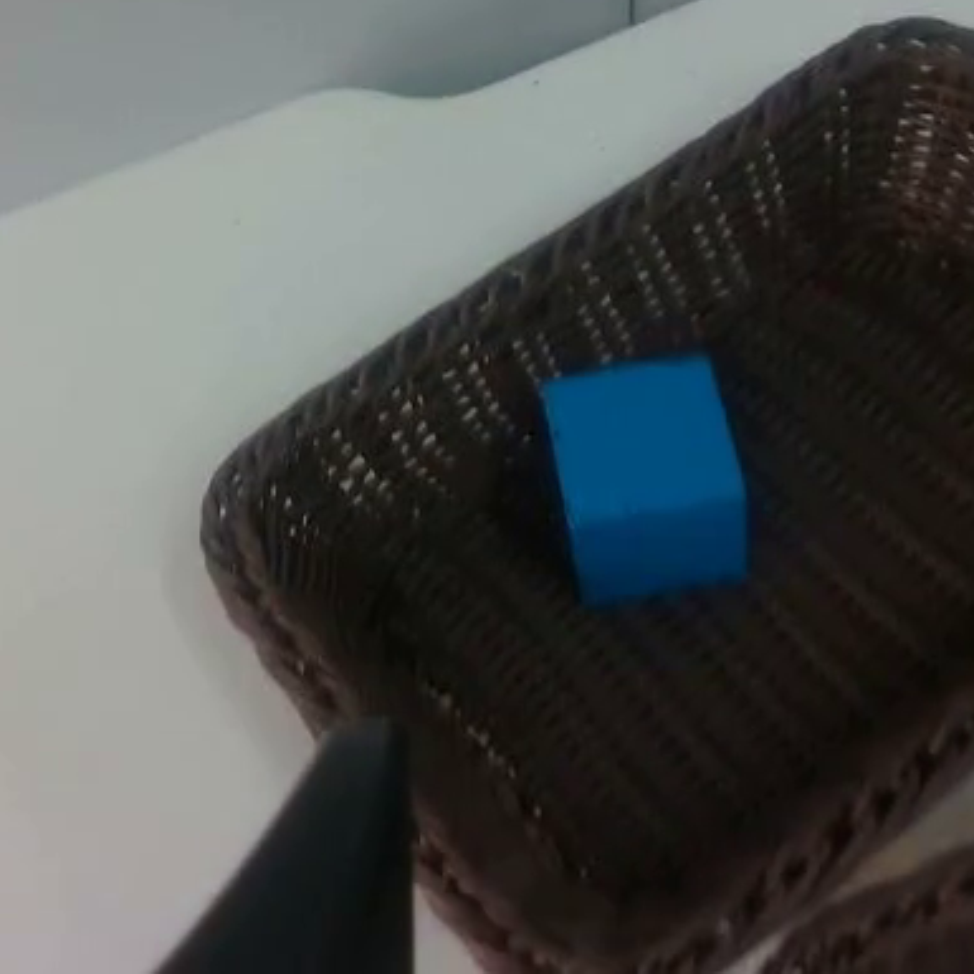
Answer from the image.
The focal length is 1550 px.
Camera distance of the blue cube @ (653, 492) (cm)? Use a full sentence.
Relative to the camera, the blue cube @ (653, 492) sits at a depth of 42.1 centimeters.

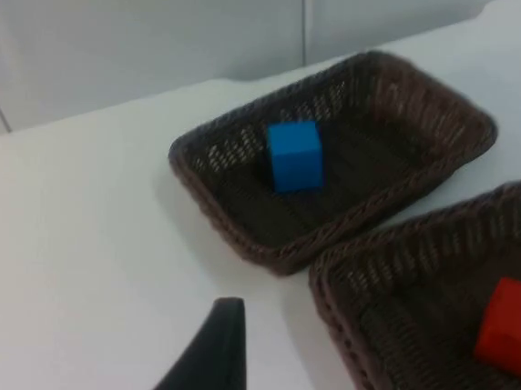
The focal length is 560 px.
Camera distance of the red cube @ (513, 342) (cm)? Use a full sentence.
Relative to the camera, the red cube @ (513, 342) sits at a depth of 40.6 centimeters.

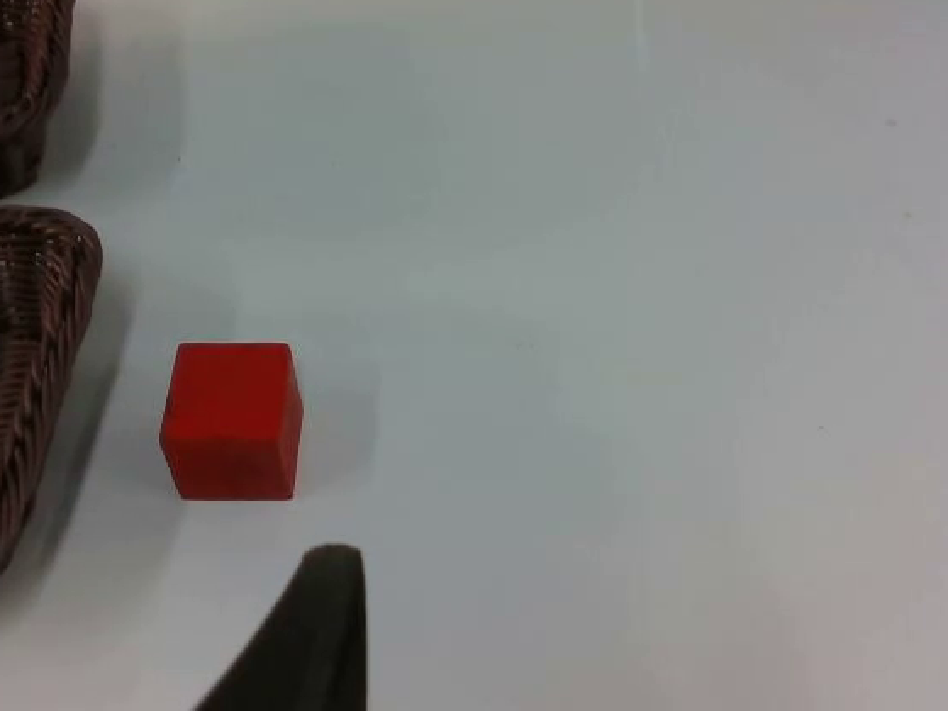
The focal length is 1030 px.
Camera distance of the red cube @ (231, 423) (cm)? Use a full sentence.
Relative to the camera, the red cube @ (231, 423) sits at a depth of 41.4 centimeters.

